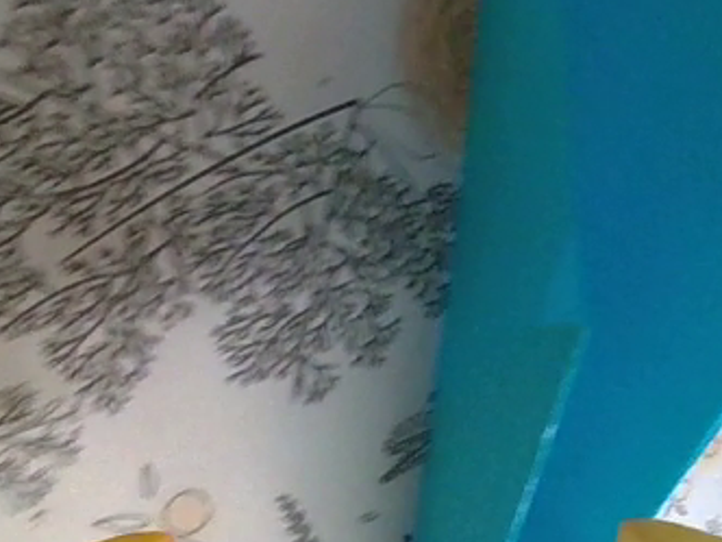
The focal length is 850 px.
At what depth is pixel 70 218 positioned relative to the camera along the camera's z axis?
113 millimetres

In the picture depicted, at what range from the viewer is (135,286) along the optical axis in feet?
0.391

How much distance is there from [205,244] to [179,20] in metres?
0.031

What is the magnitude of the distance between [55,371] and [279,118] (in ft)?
0.156

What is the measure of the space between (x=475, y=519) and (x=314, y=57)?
7.1cm

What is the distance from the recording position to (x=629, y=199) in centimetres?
10.2

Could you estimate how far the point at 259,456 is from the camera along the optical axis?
0.134m

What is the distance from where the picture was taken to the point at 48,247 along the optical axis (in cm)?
11.2

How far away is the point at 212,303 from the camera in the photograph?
0.125m

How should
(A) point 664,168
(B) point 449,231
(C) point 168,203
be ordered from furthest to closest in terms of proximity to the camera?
1. (B) point 449,231
2. (C) point 168,203
3. (A) point 664,168

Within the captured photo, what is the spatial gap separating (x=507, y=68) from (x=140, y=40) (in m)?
0.052

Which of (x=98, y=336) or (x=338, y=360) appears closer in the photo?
(x=98, y=336)

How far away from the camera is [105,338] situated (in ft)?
0.387

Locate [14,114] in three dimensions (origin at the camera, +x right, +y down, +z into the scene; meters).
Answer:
(-0.044, -0.020, 0.107)

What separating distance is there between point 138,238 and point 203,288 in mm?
12

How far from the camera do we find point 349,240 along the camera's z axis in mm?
136

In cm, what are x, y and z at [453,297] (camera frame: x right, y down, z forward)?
(1.5, 0.4, 13.9)

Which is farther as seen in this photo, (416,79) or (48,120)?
(416,79)

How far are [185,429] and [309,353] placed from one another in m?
0.022

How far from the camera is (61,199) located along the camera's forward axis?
112mm

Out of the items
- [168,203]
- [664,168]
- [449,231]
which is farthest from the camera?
[449,231]

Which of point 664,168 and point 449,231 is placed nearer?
point 664,168

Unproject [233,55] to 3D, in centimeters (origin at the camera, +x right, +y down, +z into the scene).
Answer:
(-1.8, -3.1, 12.1)
